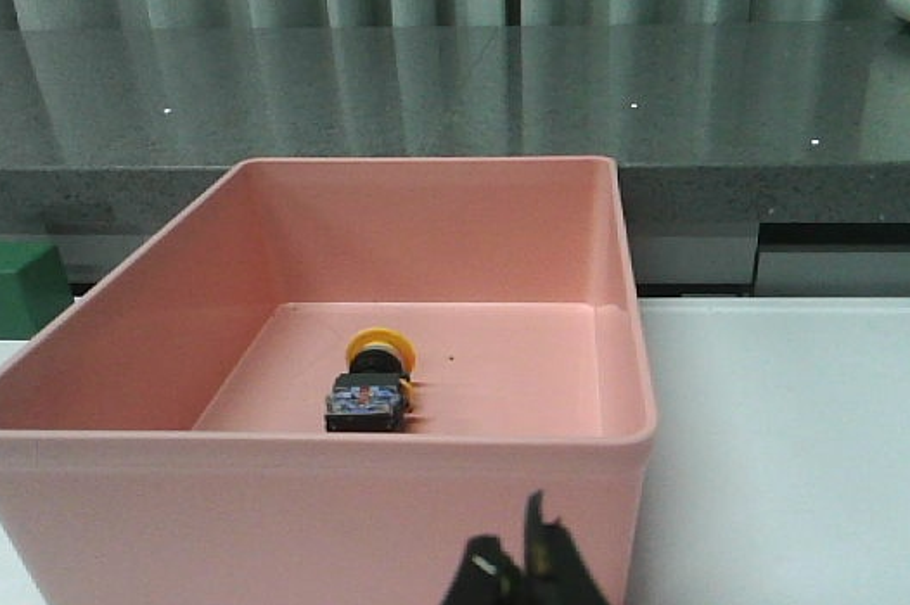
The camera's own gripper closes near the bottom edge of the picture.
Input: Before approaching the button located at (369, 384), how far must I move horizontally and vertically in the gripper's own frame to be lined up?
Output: 2.9 in left / 3.6 in down.
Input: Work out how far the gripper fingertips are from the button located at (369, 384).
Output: About 12.8 in.
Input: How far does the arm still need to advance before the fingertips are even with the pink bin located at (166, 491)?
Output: About 6.1 in.
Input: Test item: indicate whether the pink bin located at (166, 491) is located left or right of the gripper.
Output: Left.
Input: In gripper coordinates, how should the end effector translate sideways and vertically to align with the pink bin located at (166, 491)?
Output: 4.6 in left / 2.7 in down.
